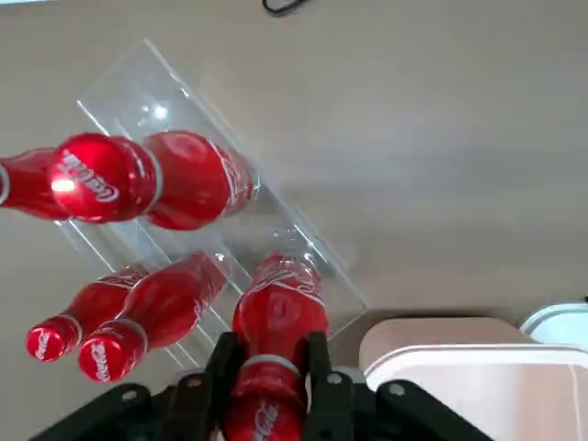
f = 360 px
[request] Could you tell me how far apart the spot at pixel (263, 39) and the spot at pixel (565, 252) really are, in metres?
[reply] My estimate is 0.441 metres.
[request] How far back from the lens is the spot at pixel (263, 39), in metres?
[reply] That's 0.415 metres.
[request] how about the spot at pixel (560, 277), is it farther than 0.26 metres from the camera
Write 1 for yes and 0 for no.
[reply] 1
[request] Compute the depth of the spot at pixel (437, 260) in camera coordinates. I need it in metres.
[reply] About 0.433 metres.
